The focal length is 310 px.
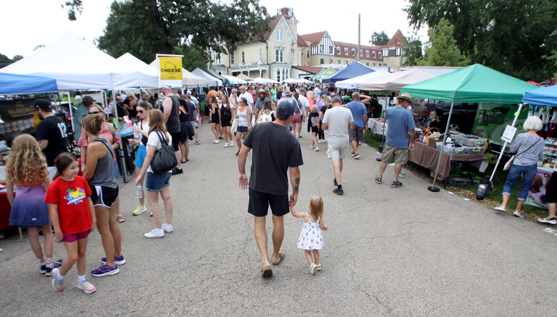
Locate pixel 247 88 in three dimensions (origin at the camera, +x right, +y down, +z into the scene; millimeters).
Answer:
(-2642, -6052, 26266)

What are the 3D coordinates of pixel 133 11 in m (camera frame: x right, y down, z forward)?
(-10.03, -10.15, 21.09)

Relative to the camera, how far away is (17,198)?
3.21 m

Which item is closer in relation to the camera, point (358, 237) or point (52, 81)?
point (358, 237)

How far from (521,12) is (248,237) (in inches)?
891

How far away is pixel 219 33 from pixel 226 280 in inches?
802

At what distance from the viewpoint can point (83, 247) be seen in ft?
9.66

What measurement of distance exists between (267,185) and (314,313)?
125 centimetres

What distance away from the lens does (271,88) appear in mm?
24047

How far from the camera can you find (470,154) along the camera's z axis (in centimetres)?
627

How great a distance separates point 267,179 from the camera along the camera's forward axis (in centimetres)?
311

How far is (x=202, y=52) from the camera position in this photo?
24.5 meters

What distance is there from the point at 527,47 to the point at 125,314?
2720cm

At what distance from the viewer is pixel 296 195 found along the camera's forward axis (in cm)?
324

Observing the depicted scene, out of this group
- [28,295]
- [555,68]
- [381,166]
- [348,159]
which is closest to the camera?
[28,295]

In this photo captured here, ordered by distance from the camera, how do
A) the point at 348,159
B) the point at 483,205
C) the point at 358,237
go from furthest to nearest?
the point at 348,159
the point at 483,205
the point at 358,237

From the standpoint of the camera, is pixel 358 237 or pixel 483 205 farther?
pixel 483 205

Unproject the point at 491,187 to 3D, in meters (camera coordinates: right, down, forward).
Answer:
(4.15, 0.57, 5.94)

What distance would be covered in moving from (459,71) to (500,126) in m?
3.03

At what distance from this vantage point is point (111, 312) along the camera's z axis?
2762mm

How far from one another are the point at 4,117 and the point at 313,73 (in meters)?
46.8

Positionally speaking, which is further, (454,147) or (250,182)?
(454,147)

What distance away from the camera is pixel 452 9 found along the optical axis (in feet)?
66.0
